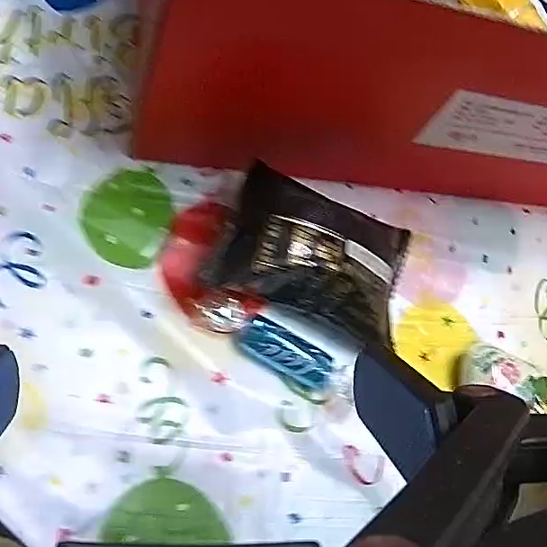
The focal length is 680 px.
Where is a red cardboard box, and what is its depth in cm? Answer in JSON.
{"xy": [377, 100], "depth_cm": 21.8}
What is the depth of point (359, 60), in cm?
20.1
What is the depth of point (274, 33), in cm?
19.3
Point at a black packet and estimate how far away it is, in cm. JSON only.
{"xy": [311, 242], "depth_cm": 22.8}
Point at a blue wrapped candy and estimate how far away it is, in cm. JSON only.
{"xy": [285, 353], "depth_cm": 22.8}
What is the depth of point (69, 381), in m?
0.213
